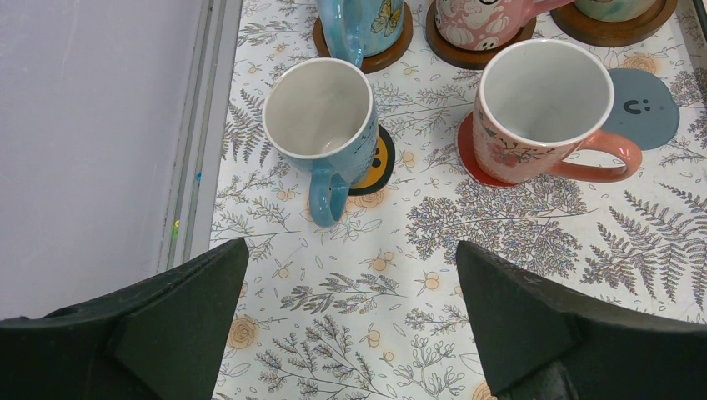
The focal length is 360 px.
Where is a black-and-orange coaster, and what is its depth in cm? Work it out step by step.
Location: (376, 178)
Edge pixels: (365, 194), (390, 138)
Size in the image = sqrt((390 - 365)^2 + (194 - 138)^2) = 61 px
Real size ≈ 6.2 cm
Depth = focal length * real size / size in the image = 360 * 6.2 / 61 = 36.6 cm
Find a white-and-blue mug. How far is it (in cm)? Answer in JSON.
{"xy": [320, 118], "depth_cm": 32.6}
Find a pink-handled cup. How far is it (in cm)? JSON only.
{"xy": [544, 104], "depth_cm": 28.4}
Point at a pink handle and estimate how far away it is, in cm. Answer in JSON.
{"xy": [604, 142], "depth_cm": 23.5}
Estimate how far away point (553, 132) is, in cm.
29.0
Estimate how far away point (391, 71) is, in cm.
37.8
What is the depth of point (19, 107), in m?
0.271
